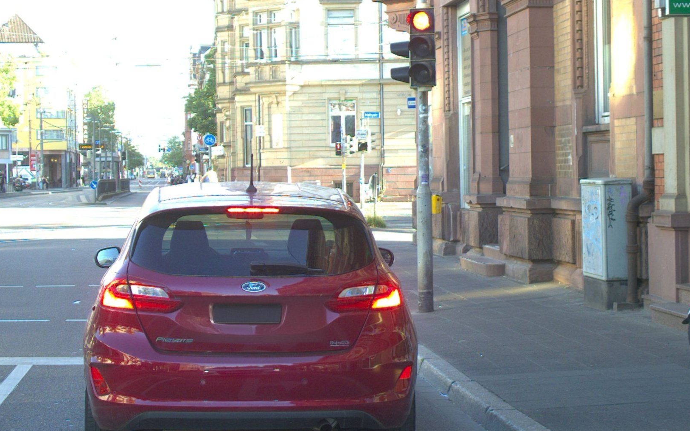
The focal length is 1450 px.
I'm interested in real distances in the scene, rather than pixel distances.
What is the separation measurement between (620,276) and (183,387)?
812 centimetres

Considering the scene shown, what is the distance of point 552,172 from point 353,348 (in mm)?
10797

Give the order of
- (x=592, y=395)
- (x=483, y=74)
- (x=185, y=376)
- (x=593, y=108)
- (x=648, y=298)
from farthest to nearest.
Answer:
(x=483, y=74) > (x=593, y=108) > (x=648, y=298) > (x=592, y=395) > (x=185, y=376)

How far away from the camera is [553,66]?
57.0ft

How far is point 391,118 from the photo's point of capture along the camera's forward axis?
6552cm

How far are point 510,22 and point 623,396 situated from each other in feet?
37.5

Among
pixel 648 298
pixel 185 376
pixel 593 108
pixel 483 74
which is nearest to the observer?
pixel 185 376

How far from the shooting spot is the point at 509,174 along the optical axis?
20.2 metres

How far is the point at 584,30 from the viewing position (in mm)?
16551

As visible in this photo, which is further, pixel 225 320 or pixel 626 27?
pixel 626 27

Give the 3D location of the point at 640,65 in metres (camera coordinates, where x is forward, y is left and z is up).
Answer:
(14.50, -2.95, 1.48)

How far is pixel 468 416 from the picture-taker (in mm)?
9348

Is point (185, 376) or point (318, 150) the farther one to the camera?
point (318, 150)

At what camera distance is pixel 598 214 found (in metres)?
14.7

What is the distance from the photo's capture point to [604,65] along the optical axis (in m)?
16.5

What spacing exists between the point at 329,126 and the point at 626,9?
50675mm

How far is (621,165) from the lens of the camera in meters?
15.4

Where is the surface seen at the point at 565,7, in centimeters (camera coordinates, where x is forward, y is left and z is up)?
(1737, -264, 247)

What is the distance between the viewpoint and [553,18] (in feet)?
57.1

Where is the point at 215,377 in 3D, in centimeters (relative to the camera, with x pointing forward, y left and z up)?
(680, 60, -75)

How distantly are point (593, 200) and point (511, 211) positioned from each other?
3763mm

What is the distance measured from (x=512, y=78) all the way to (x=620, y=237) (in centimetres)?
637

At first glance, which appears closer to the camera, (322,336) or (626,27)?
(322,336)
